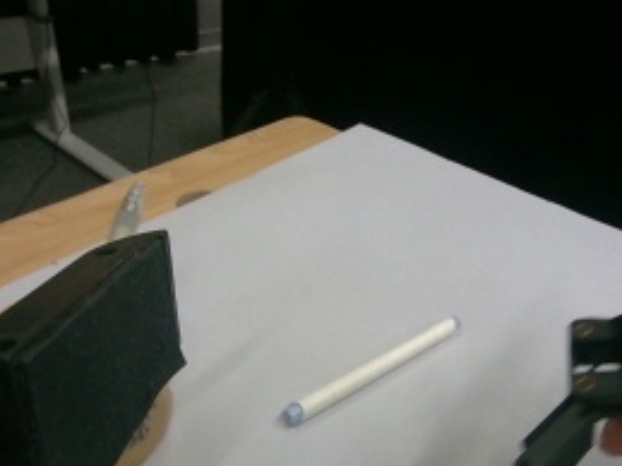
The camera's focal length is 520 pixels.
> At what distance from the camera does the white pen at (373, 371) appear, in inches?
Approximately 12.8 in.
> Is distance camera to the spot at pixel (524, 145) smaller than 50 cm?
nope
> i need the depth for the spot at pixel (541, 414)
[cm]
I'd estimate 31.9 cm.
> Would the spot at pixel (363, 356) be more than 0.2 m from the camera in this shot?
yep
